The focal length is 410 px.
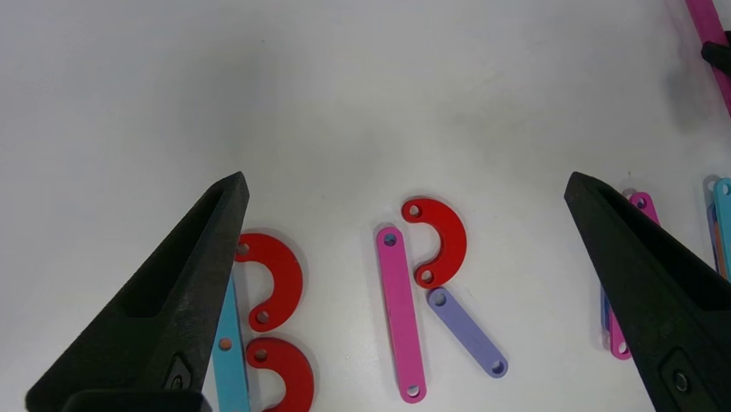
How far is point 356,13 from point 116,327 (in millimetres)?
300

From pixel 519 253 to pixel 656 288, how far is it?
0.823ft

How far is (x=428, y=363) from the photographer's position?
313 millimetres

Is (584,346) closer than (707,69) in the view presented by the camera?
Yes

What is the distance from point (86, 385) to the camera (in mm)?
65

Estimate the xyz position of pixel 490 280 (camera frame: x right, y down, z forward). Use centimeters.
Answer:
(9.9, 5.9, 32.0)

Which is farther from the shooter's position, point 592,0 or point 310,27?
point 592,0

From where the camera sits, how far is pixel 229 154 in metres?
0.303

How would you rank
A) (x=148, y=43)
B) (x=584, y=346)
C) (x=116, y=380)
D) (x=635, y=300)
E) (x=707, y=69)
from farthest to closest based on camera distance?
(x=707, y=69) → (x=584, y=346) → (x=148, y=43) → (x=635, y=300) → (x=116, y=380)

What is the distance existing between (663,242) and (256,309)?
0.844 feet

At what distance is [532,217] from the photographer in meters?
0.326

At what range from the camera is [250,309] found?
0.299 meters

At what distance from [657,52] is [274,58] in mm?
325

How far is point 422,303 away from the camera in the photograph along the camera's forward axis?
1.029 feet

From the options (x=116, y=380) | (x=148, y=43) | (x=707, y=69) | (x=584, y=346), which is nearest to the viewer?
(x=116, y=380)

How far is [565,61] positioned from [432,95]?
0.120 meters

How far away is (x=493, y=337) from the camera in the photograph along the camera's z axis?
319 mm

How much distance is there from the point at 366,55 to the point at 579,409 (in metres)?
0.329

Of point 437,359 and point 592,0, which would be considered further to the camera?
point 592,0

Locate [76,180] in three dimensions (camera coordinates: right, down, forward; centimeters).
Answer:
(-20.3, -1.8, 29.2)

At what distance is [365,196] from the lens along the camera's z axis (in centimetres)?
31.1

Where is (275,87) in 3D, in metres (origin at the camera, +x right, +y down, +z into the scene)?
(-0.067, -0.089, 0.308)

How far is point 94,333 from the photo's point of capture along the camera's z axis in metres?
0.072
